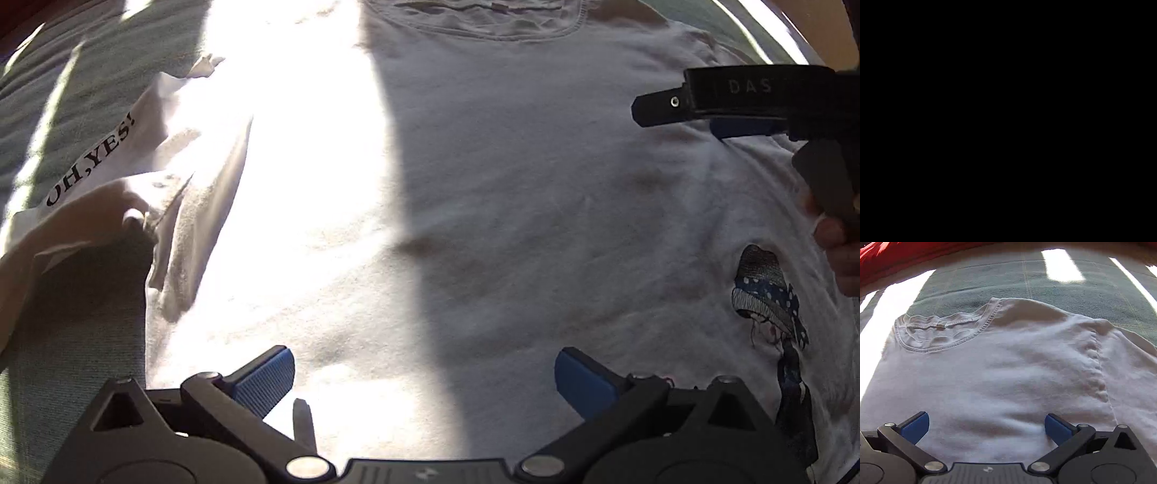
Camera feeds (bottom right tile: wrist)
<question>I'd like to know which is nearer the camera: the bed located at (x=1042, y=278) or the shirt located at (x=994, y=380). Answer in a sentence.</question>
<answer>The shirt is nearer.</answer>
<question>I want to know how far the spot at pixel (x=976, y=286) is from the shirt located at (x=994, y=380). Answer in m. Answer in a sentence.</question>
<answer>It's about 0.210 meters.</answer>
<question>From this vantage point, how far off is the spot at pixel (x=916, y=324)? Answer in m. Tell me briefly.</question>
<answer>Maybe 0.265 meters.</answer>
<question>Is the spot at pixel (x=1113, y=368) further away from the camera than the spot at pixel (x=976, y=286)? True or false?</question>
<answer>false</answer>
<question>Find the distance between the spot at pixel (x=929, y=291) and the camera. Answer in m. Tell me briefly.</question>
<answer>Somewhere near 0.336 meters.</answer>
<question>What depth would a depth sensor at the camera report for the spot at pixel (x=1117, y=351)? Answer in m. Answer in a sentence.</question>
<answer>Its depth is about 0.177 meters.</answer>
